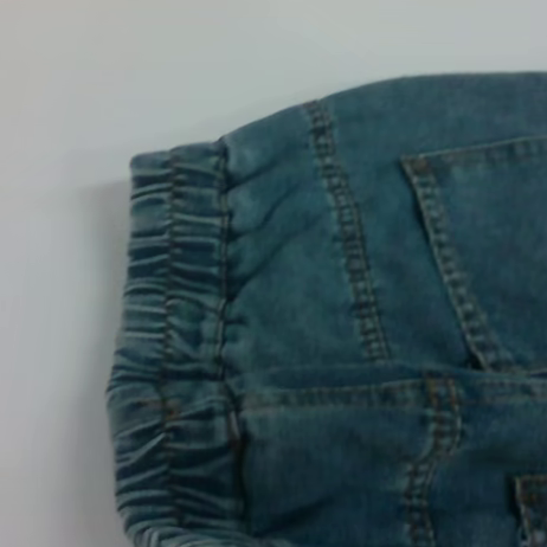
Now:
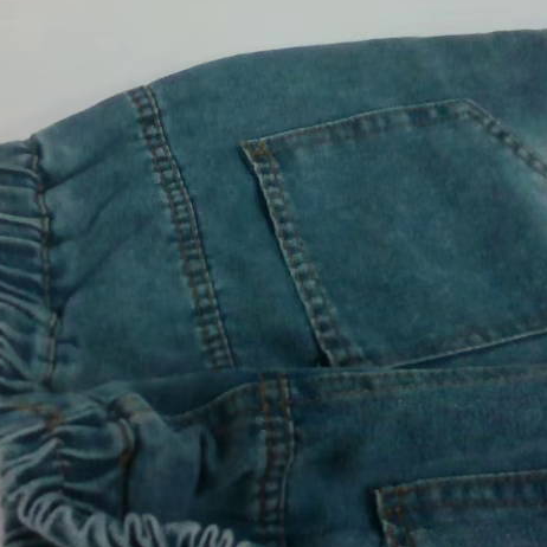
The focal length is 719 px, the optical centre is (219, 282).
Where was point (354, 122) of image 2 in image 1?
[508, 146]
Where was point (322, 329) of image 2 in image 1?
[473, 333]
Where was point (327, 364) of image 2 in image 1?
[478, 365]
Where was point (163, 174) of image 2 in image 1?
[331, 180]
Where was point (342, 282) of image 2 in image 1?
[492, 292]
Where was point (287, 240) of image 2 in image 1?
[441, 250]
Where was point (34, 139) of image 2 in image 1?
[222, 141]
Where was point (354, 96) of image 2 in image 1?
[509, 122]
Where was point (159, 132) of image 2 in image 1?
[327, 142]
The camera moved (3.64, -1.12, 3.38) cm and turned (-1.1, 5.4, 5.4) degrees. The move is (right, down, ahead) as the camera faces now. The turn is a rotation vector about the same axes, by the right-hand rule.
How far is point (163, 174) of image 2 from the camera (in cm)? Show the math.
In image 1: (331, 180)
Lens distortion: small
Without the rotation = (331, 180) rotated by (1.1, -5.4, -5.4) degrees = (252, 160)
Disparity in x = 252 - 163 = 89 px
Pixels from centre = 252 - 219 = 33 px
Depth = (focal length * move right - pixels from centre * move ahead) / disparity = (719 * 3.64 - 33 * 3.38) / 89 = (2617.16 - 111.54) / 89 = 2505.62 / 89 = 28.2 cm
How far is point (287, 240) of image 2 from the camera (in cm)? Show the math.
In image 1: (441, 250)
Lens distortion: small
Without the rotation = (441, 250) rotated by (1.1, -5.4, -5.4) degrees = (364, 220)
Disparity in x = 364 - 287 = 77 px
Pixels from centre = 364 - 219 = 145 px
Depth = (focal length * move right - pixels from centre * move ahead) / disparity = (719 * 3.64 - 145 * 3.38) / 77 = (2617.16 - 490.1) / 77 = 2127.06 / 77 = 27.6 cm
